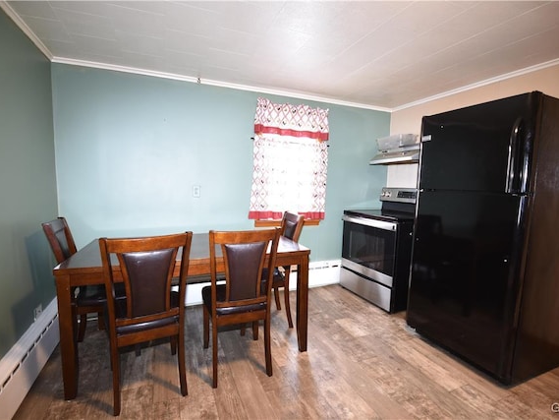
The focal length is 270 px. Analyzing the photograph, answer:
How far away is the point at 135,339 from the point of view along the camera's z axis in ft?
4.88

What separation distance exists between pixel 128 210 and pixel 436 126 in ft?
9.24

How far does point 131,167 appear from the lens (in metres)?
2.53

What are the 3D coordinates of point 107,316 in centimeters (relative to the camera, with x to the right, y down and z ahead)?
(-105, 65, 159)

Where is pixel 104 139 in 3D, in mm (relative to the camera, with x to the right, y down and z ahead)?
(-1623, -655, 2418)

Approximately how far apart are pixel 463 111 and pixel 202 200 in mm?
2384

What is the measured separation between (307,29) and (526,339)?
2492 mm

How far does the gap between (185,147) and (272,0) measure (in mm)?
1599

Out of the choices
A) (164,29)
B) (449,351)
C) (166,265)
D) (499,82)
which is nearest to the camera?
(166,265)

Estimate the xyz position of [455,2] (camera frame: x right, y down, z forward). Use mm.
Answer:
(974, -1152, 1509)

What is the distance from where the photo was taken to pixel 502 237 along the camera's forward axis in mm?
1729

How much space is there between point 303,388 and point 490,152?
76.7 inches

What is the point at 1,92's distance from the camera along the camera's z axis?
4.96 ft

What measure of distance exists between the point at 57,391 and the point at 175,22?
96.2 inches

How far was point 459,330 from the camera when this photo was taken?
6.55ft

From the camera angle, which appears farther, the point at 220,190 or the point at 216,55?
the point at 220,190

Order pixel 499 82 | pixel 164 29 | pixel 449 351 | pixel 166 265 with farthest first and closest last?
pixel 499 82 > pixel 449 351 > pixel 164 29 > pixel 166 265

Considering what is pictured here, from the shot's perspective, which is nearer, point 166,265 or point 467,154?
point 166,265

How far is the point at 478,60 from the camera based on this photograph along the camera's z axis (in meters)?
2.20

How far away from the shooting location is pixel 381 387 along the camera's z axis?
5.75 ft

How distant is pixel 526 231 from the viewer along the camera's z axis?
1.64 meters

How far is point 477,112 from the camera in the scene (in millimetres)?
1850

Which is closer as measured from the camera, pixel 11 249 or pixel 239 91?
pixel 11 249
